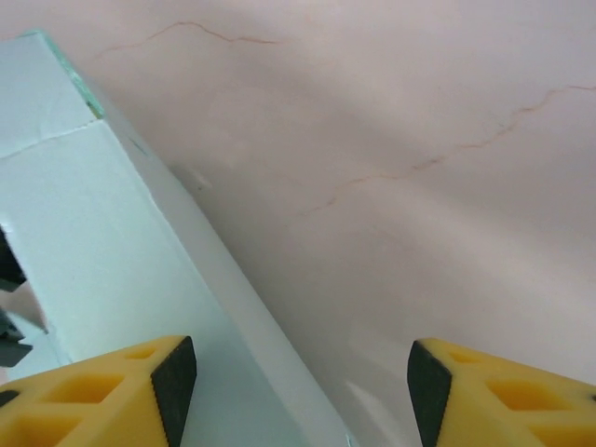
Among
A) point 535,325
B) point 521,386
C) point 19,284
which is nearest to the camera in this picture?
point 521,386

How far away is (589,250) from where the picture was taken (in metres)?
0.195

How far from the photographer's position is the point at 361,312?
21.1 cm

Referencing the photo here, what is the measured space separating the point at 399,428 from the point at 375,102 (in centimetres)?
18.8

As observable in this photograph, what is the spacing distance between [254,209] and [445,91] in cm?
13.3

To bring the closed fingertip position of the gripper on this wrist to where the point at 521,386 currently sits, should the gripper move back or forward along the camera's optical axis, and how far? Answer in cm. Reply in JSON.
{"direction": "back", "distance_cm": 2.4}

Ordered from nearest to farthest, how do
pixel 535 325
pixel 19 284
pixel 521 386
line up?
pixel 521 386 → pixel 19 284 → pixel 535 325

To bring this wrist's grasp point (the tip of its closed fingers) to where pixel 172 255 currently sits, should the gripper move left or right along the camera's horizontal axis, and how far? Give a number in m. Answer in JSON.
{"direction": "left", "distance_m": 0.037}

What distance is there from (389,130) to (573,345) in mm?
153

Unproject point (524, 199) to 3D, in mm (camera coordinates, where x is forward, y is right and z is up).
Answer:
(202, 127, 13)

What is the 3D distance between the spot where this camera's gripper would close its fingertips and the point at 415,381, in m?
0.029

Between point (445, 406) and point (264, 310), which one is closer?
point (445, 406)

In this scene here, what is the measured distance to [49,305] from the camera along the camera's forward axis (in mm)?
102

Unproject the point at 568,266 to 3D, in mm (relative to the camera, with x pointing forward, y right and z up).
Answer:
(196, 148, -23)

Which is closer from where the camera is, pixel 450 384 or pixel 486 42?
pixel 450 384

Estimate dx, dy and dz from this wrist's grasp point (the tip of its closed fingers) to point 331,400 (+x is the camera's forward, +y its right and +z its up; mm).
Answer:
(116, 19, -69)

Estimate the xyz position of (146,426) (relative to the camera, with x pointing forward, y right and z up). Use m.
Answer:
(0.068, -0.028, -0.038)

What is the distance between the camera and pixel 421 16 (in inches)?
8.59

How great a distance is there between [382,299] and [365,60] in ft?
0.470

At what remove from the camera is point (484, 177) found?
0.677 ft

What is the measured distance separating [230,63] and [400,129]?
0.116 meters

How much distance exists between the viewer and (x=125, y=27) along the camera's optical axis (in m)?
0.249

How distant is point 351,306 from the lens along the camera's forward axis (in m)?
0.212

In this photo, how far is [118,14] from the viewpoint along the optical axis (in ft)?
0.823

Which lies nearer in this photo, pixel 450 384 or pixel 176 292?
pixel 450 384

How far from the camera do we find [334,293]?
21.5 centimetres

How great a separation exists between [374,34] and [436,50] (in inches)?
1.49
